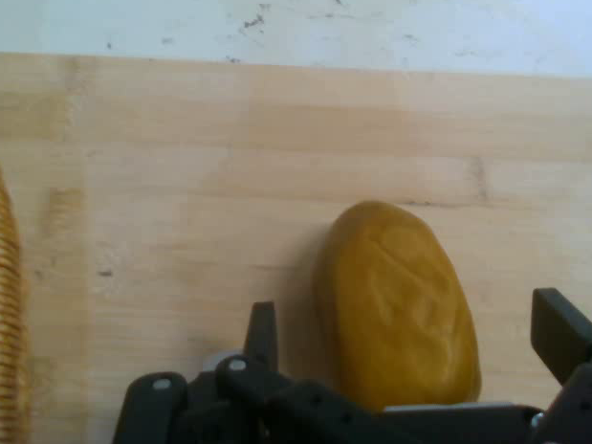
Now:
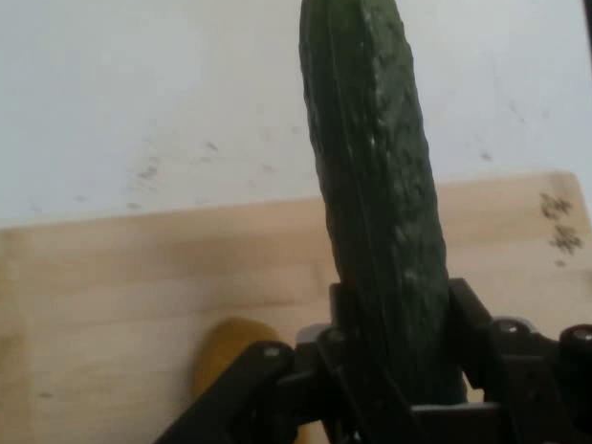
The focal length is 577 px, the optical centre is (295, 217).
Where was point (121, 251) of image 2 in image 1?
[218, 106]
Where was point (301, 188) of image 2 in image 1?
[453, 64]
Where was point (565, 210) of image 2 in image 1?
out of view
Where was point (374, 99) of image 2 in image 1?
out of view
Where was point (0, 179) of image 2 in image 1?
[66, 3]
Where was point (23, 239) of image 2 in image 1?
[92, 73]
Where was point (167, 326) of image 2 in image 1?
[272, 209]
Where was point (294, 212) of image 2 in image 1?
[447, 90]
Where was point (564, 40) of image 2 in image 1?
out of view
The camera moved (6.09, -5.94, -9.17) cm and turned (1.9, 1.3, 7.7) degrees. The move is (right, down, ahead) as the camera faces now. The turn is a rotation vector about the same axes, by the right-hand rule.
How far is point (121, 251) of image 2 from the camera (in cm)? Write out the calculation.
In image 1: (218, 106)
Lens distortion: small
Without the rotation = (218, 106) rotated by (-1.9, -1.3, -7.7) degrees = (192, 137)
Parallax in y = 137 - 251 = -114 px
Pixels from centre = 137 - 217 = -80 px
Depth = (focal length × move down - pixels from centre × move ahead) / parallax = (577 × (-5.94) - (-80) × (-9.17)) / (-114) = (-3427.38 - 733.6) / (-114) = -4160.98 / (-114) = 36.5 cm
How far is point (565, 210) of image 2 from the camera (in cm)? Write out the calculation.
In image 1: out of view, so can't triangulate
Estimated depth ≈ 38.9 cm
